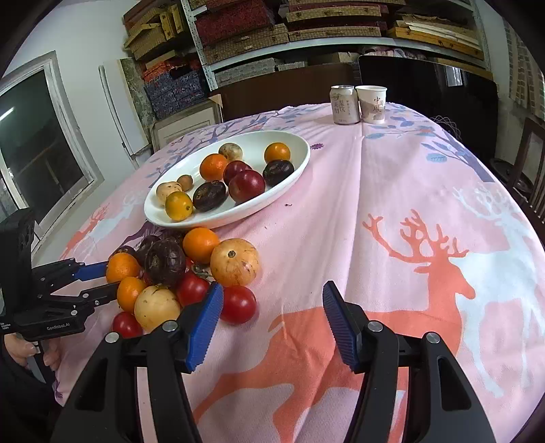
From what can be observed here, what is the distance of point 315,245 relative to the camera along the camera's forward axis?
18.3 centimetres

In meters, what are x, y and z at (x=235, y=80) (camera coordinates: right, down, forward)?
(-0.251, -0.976, 1.082)

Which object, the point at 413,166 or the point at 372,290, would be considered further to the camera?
the point at 413,166

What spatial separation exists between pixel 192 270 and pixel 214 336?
0.197ft

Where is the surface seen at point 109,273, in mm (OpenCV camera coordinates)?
(-179, 45, 173)

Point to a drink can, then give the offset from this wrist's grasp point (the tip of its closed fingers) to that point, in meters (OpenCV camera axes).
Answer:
(345, 104), offset (0.154, -0.316, 0.249)

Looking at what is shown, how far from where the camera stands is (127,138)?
1.171 m

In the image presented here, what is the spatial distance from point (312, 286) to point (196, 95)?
5.186 feet

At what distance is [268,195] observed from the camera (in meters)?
0.204

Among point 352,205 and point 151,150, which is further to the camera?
point 151,150

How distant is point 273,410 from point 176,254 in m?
0.132

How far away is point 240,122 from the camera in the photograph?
1.992 feet

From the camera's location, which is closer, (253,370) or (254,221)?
(253,370)

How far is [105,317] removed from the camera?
17.2cm

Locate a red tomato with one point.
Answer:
(238, 303)

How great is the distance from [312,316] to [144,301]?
13.3 centimetres

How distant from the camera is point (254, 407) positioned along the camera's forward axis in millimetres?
95

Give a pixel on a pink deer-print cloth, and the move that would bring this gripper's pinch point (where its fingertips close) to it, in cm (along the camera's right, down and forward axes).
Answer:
[409,204], offset (14.0, -6.5, 5.7)

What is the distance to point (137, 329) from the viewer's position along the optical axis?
0.482 feet

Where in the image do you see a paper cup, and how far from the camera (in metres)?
(372,103), 0.353 metres

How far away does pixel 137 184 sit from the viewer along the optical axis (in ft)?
1.469
